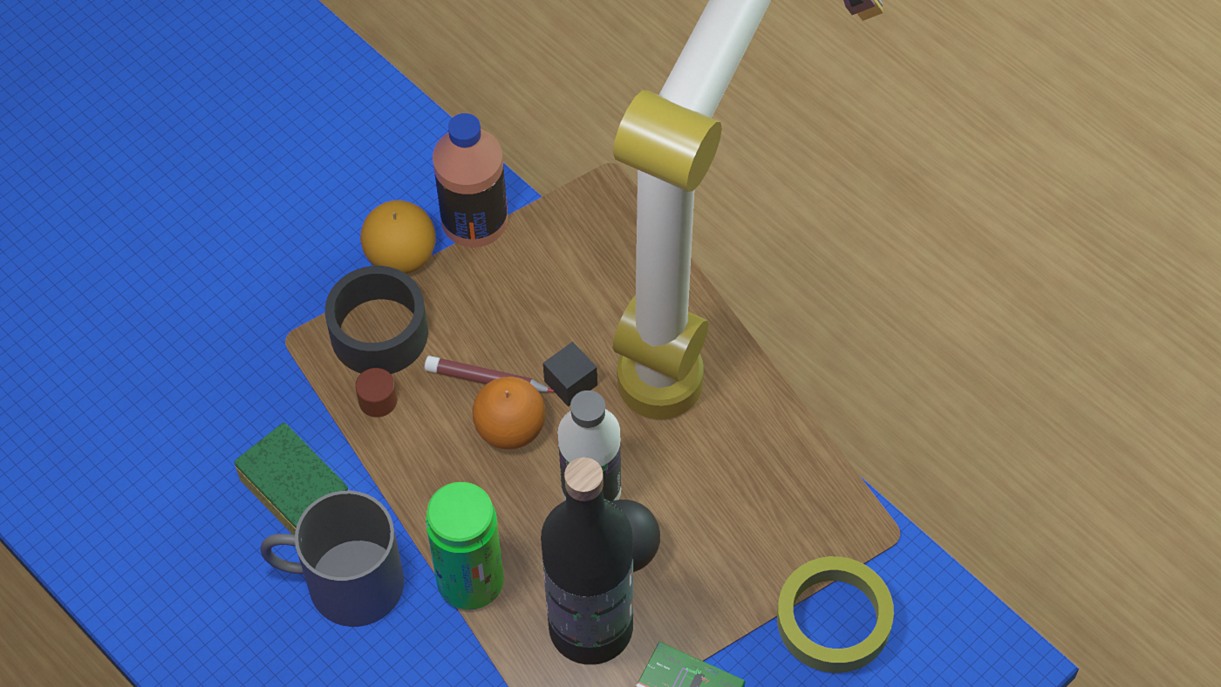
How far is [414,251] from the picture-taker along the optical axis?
226.3 cm

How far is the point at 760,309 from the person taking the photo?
11.027 feet

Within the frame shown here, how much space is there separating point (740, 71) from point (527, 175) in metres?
0.368

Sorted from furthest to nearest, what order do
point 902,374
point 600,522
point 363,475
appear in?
1. point 902,374
2. point 363,475
3. point 600,522

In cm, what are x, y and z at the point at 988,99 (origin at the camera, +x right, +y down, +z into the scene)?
(56.4, -36.3, 353.7)

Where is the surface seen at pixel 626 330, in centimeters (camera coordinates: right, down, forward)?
(1.5, -1.1, 214.4)

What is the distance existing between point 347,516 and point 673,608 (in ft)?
0.996

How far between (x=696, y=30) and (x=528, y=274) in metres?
0.417

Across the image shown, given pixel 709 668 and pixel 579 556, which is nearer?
pixel 579 556

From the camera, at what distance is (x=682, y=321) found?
2.117m

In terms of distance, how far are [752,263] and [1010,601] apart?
61.8 centimetres

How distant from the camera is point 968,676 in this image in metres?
2.098

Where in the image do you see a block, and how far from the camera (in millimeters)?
(569, 373), 2210 millimeters

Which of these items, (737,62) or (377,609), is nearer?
(737,62)

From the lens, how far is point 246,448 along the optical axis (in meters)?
2.219

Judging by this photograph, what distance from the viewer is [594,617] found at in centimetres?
201.3

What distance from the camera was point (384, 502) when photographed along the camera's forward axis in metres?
2.189

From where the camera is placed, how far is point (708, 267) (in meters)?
3.397
